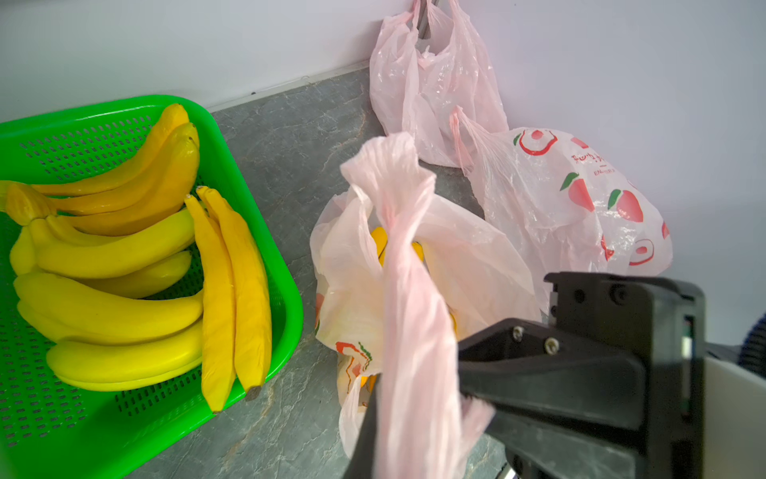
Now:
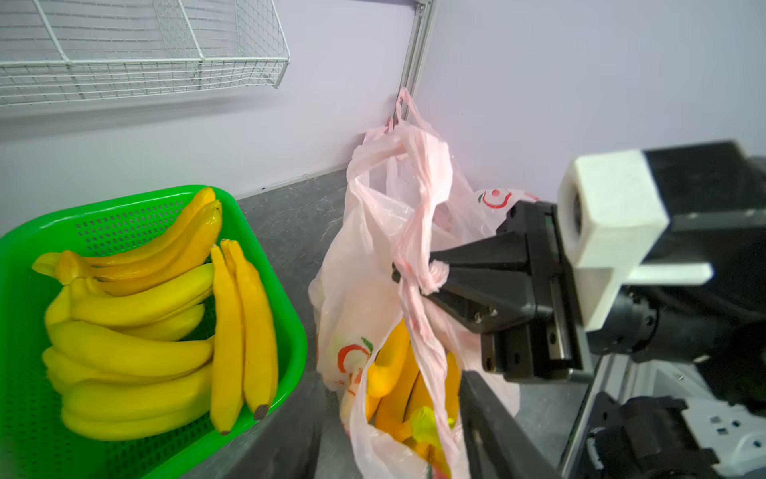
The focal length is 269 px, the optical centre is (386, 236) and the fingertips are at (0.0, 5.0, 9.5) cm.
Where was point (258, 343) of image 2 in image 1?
[249, 312]
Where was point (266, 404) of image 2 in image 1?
[258, 384]
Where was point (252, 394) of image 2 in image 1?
[244, 374]
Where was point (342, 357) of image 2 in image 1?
[340, 347]
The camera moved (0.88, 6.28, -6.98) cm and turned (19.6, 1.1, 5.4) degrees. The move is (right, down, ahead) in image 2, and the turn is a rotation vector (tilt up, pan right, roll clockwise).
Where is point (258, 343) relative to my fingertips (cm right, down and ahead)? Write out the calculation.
Match in image 1: (249, 312)
Lens distortion: small
With the camera's turn undone = (249, 312) rotated by (-19.6, -1.1, -5.4) degrees = (229, 445)
Parallax in y = 445 - 343 = 102 px
Pixels from centre = 445 - 236 = 209 px
Depth = (focal length · move down - pixels from centre · move ahead) / parallax = (269 · 6.28 - 209 · (-6.98)) / 102 = (1689.32 - (-1458.82)) / 102 = 3148.14 / 102 = 30.9 cm
Right of the camera ≈ -14.7 cm
Down from the camera ≈ 11.5 cm
From the fingertips = (right, down, depth) - fingertips = (-14.7, 11.5, 30.9) - (0.0, 5.0, 9.5) = (-14.7, 6.5, 21.4) cm
Between the fingers? no
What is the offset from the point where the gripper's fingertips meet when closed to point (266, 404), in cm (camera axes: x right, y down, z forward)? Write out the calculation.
Match in image 1: (258, 384)
Lens distortion: small
With the camera's turn undone = (258, 384) rotated by (-19.6, -1.1, -5.4) degrees = (232, 560)
Parallax in y = 560 - 404 = 156 px
Pixels from centre = 560 - 236 = 324 px
Depth = (focal length · move down - pixels from centre · move ahead) / parallax = (269 · 6.28 - 324 · (-6.98)) / 156 = (1689.32 - (-2261.52)) / 156 = 3950.84 / 156 = 25.3 cm
Right of the camera ≈ -11.3 cm
Down from the camera ≈ 14.8 cm
From the fingertips = (right, down, depth) - fingertips = (-11.3, 14.8, 25.3) - (0.0, 5.0, 9.5) = (-11.3, 9.8, 15.8) cm
Between the fingers? no
